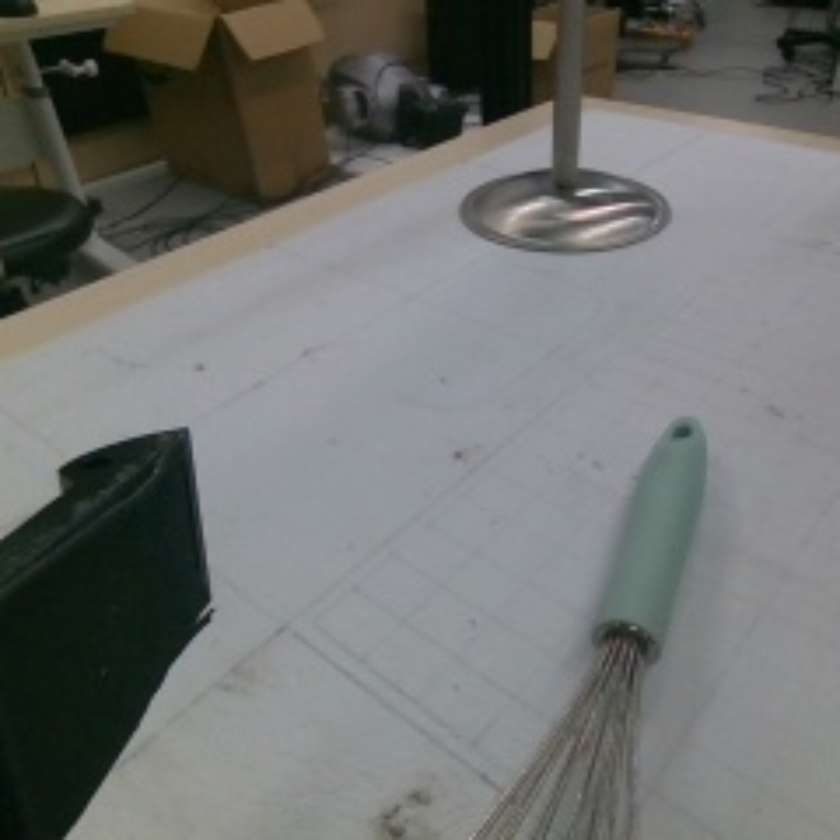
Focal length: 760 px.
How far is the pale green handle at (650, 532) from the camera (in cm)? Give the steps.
Actual size ~ 2.3 cm
Edge pixels: (623, 525), (687, 543)
Apparent size = sqrt((687 - 623)**2 + (543 - 525)**2) = 66 px
Depth = focal length * actual size / apparent size = 760 * 2.3 / 66 = 26.5 cm
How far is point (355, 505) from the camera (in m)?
0.308
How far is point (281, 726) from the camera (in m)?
0.231
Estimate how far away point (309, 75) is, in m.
2.199
